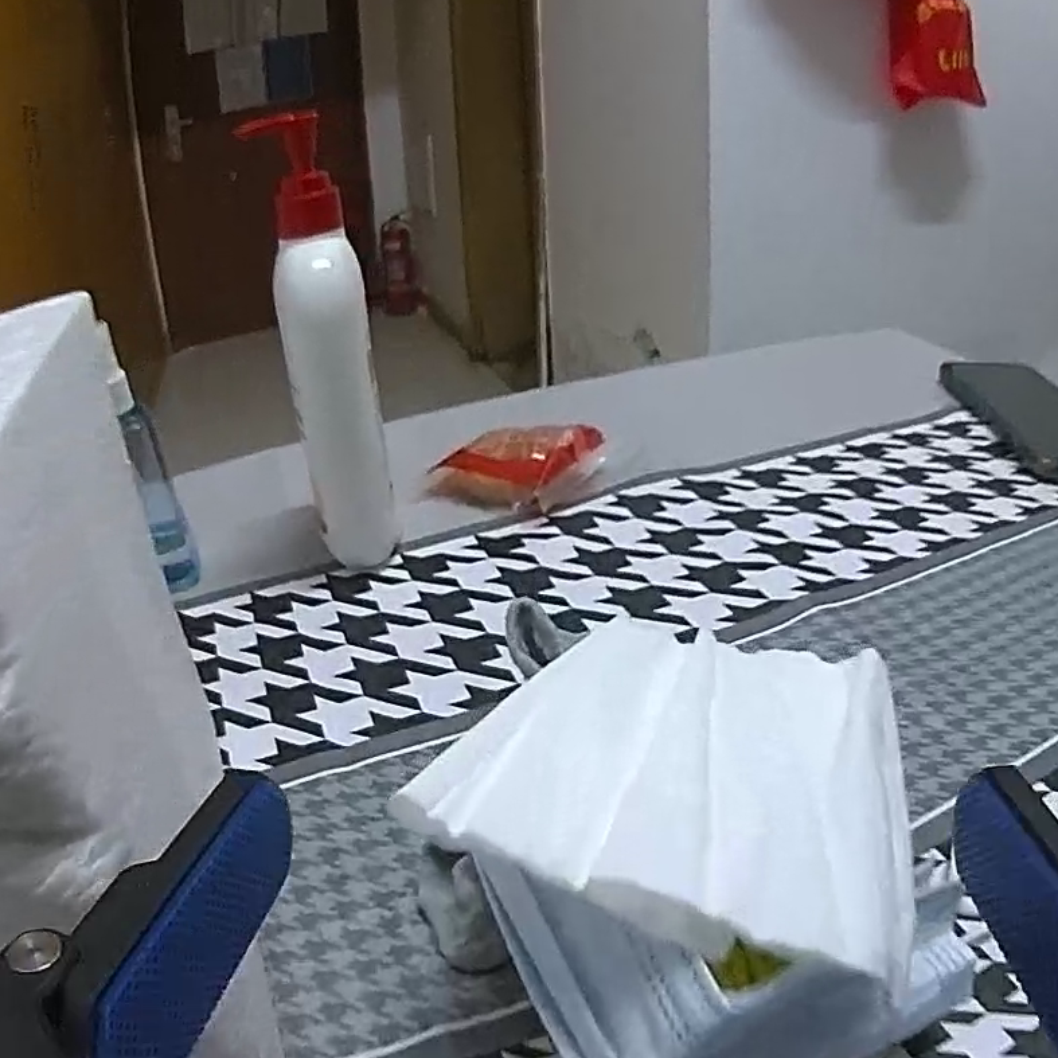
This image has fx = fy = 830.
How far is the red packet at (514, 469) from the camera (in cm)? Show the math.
True size ≈ 8.8 cm
Endpoints: (429, 476), (598, 463)
Size in pixels = √((598 - 429)² + (476 - 463)²) = 169 px
Distance = focal length × true size / size in pixels = 830 × 8.8 / 169 = 43.2 cm
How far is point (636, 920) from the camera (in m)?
0.127
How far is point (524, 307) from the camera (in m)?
2.878
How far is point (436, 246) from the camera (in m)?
3.176
